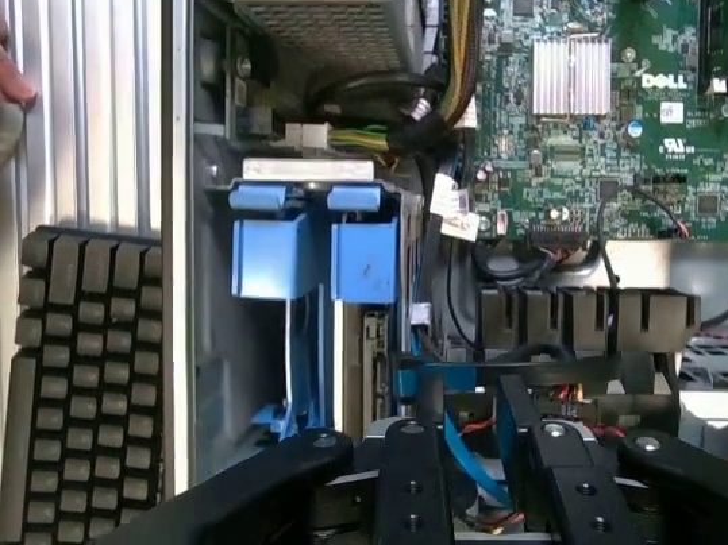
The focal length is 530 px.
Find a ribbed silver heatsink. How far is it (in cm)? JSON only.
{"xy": [570, 77], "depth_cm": 30.1}
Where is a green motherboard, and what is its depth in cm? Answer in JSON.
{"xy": [567, 167], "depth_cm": 31.2}
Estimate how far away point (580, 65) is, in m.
0.301
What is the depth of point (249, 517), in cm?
8.2
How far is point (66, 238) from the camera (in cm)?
31.8
